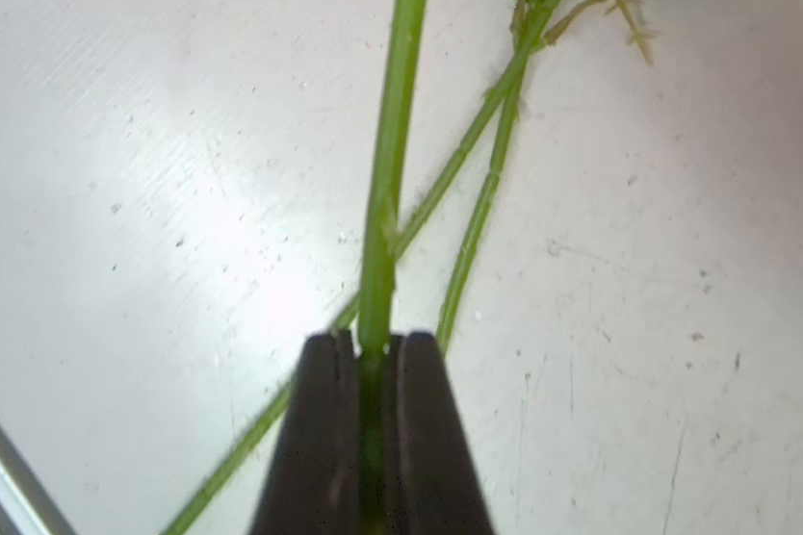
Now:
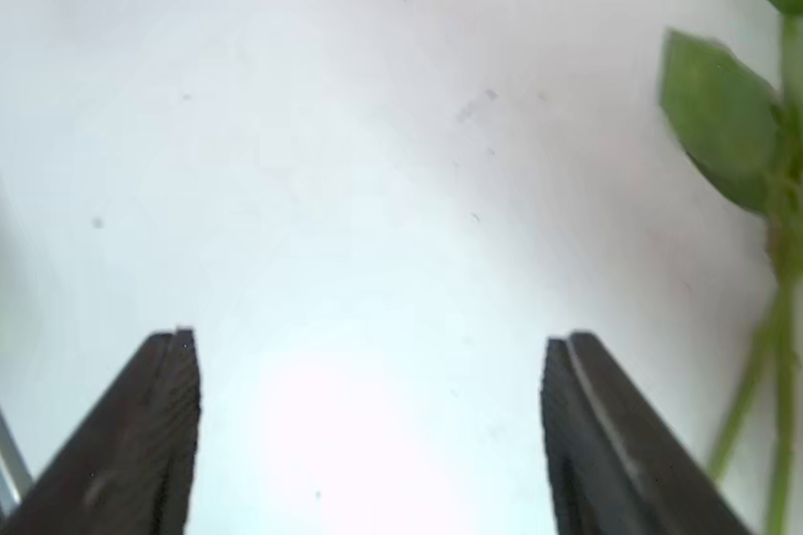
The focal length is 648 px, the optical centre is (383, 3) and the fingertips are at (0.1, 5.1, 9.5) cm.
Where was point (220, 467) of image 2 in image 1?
[22, 189]
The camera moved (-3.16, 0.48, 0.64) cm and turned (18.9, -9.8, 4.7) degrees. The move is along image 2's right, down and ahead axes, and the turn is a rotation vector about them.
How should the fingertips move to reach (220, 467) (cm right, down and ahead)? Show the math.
Match in image 1: (22, 189)
Lens distortion: small
Without the rotation = (22, 189) rotated by (-18.9, 9.8, -4.7) degrees = (136, 456)
Disparity in x = 136 - 220 = -84 px
Pixels from centre = 136 - 383 = -247 px
Depth = (focal length * move right - pixels from centre * move ahead) / disparity = (648 * (-3.16) - (-247) * 0.64) / (-84) = (-2047.68 - (-158.08)) / (-84) = -1889.6 / (-84) = 22.5 cm
Right of the camera ~ -5.7 cm
Down from the camera ~ 15.1 cm
Offset = (right, down, depth) - fingertips = (-5.7, 15.1, 22.5) - (0.1, 5.1, 9.5) = (-5.8, 10.0, 13.0) cm
If I closed now, would that point be between the fingertips? no
